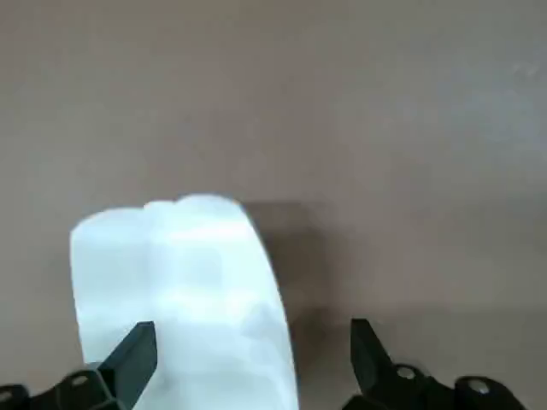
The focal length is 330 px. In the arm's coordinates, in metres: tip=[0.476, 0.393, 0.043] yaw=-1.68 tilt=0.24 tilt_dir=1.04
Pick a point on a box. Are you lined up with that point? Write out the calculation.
Box: at (185, 282)
Where the gripper would land: (256, 322)
Offset right in the image ~ -0.029 m
Offset up in the image ~ 0.021 m
Image right, in the arm's axes = (cos(yaw), sin(yaw)) = (cos(-1.68), sin(-1.68)) = (-0.109, -0.994)
Image up, in the arm's axes = (-sin(yaw), cos(yaw)) = (0.994, -0.109)
Move = offset right * image right + offset up * image up = -0.029 * (-0.109, -0.994) + 0.021 * (0.994, -0.109) = (0.024, 0.027) m
Goal = tip + move = (0.476, 0.393) + (0.024, 0.027) = (0.500, 0.420) m
Distance to move = sqrt(0.024**2 + 0.027**2) = 0.036 m
Lined up (within 0.02 m)? 0.036 >= 0.02, so no
